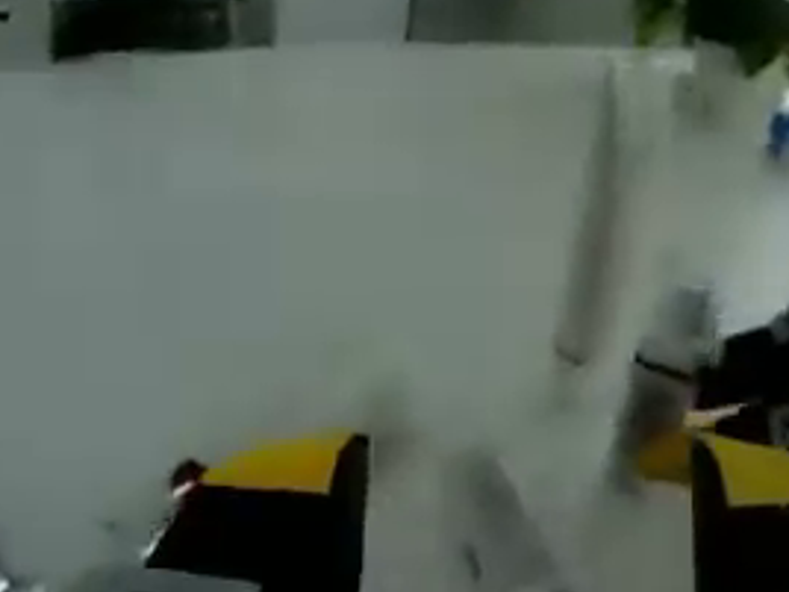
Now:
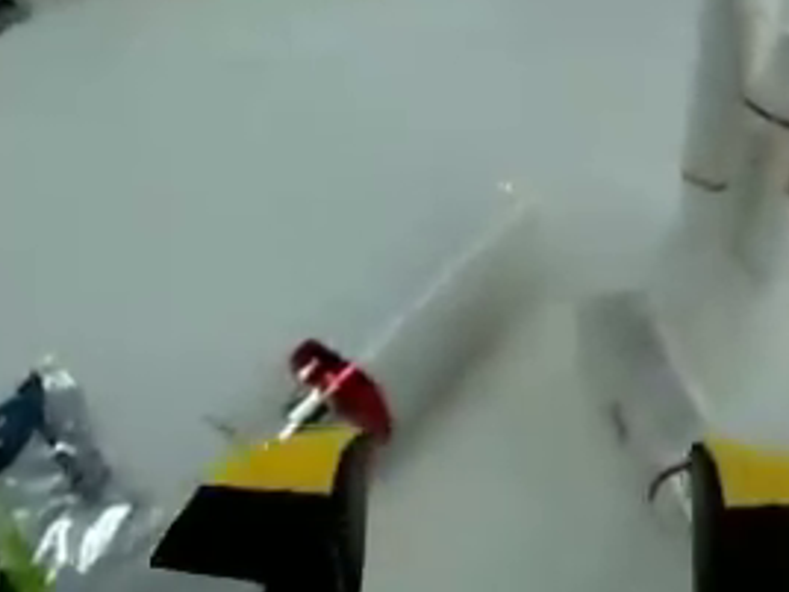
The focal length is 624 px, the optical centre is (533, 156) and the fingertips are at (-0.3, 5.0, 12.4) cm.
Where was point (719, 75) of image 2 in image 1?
[591, 260]
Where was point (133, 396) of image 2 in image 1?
[19, 483]
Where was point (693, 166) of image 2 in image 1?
[560, 338]
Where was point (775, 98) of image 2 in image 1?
[639, 295]
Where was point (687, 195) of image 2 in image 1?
[553, 365]
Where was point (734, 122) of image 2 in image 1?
[599, 305]
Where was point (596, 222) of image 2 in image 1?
[465, 383]
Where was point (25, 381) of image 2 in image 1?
out of view
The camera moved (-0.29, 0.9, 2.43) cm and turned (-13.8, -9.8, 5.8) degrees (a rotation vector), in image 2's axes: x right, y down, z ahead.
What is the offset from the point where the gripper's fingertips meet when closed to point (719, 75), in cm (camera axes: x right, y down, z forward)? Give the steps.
In image 1: (591, 260)
Lens distortion: too large to triangulate
Depth ≈ 25.4 cm
Right of the camera ≈ 7.9 cm
Down from the camera ≈ -3.4 cm
From the fingertips = (right, down, depth) - fingertips = (7.9, -3.4, 25.4) - (-0.3, 5.0, 12.4) = (8.2, -8.4, 13.0) cm
Between the fingers? no
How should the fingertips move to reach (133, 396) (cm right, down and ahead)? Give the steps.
In image 1: (19, 483)
Lens distortion: too large to triangulate
Depth ≈ 22.1 cm
Right of the camera ≈ -17.8 cm
Down from the camera ≈ 10.7 cm
From the fingertips = (right, down, depth) - fingertips = (-17.8, 10.7, 22.1) - (-0.3, 5.0, 12.4) = (-17.5, 5.7, 9.7) cm
Between the fingers? no
